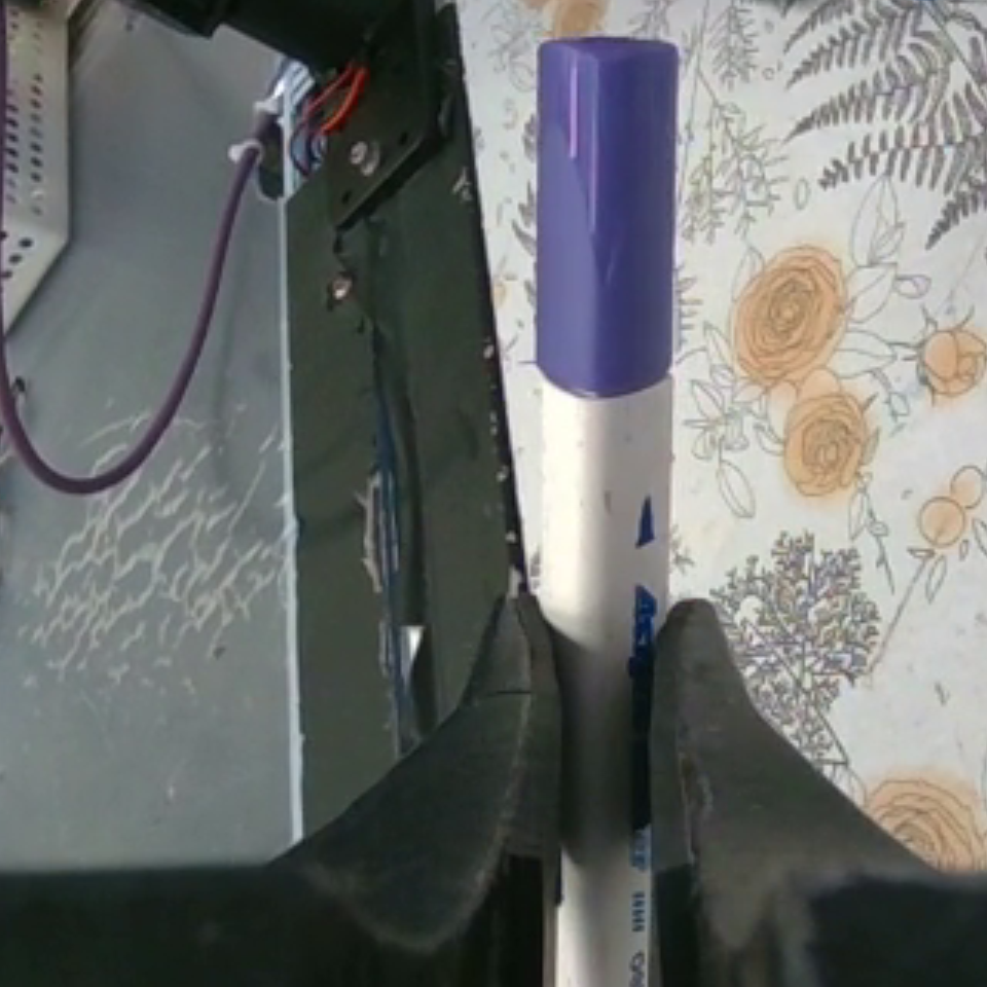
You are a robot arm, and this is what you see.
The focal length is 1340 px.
max dimension of the purple cap near (609,78): 31 mm
the purple cap near (609,78) aperture needed: 12 mm
range to the purple cap near (609,78): 111 mm
